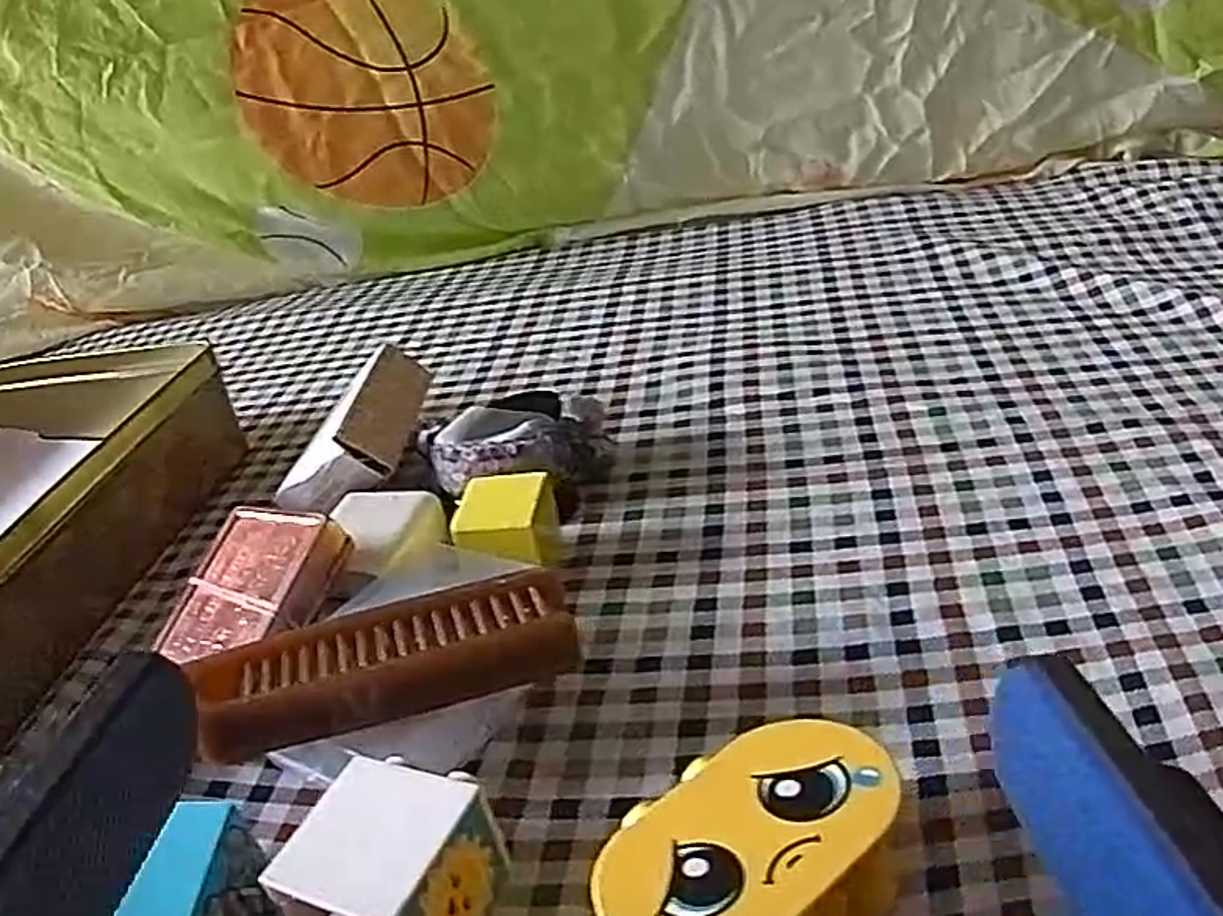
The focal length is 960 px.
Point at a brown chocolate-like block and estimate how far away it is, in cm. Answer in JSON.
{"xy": [254, 580], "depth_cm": 25.5}
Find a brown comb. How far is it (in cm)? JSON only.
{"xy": [394, 666], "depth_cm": 20.3}
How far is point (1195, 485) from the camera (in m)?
0.258
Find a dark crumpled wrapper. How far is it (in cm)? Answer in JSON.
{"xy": [520, 440], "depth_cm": 30.7}
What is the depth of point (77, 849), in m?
0.076
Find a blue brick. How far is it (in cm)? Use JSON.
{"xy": [191, 893], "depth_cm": 15.6}
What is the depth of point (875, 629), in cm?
23.9
